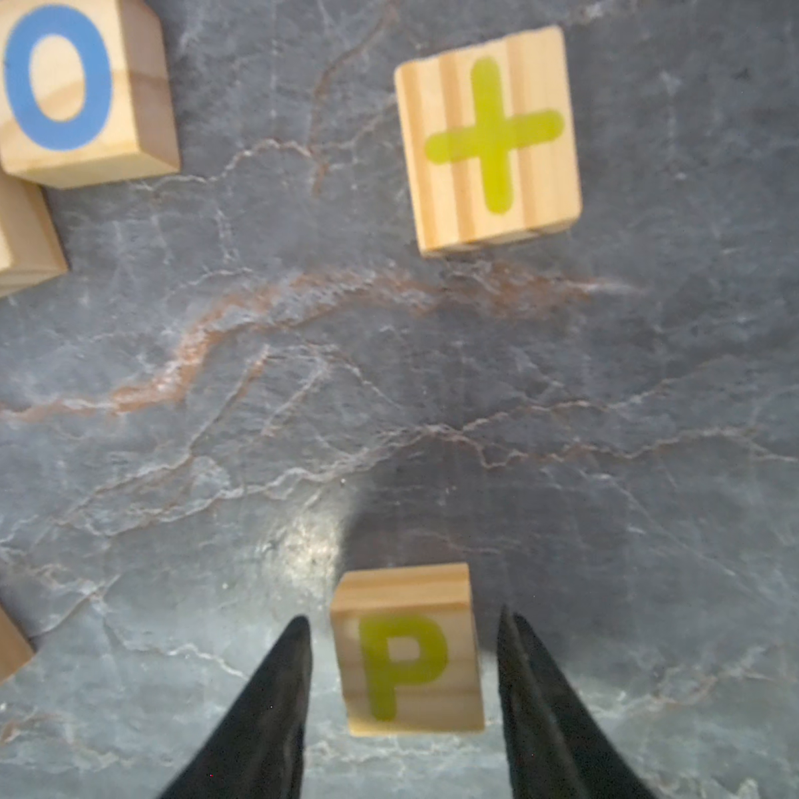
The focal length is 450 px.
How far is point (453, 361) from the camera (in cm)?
9.8
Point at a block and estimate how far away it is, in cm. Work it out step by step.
Position in the image: (486, 106)
Endpoints: (405, 152), (572, 129)
Size in pixels = sqrt((572 - 405)^2 + (152 - 129)^2) = 169 px
Real size: about 2.9 cm
Distance from the camera = focal length * real size / size in pixels = 450 * 2.9 / 169 = 7.7 cm
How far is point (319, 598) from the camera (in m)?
0.109
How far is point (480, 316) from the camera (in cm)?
9.6
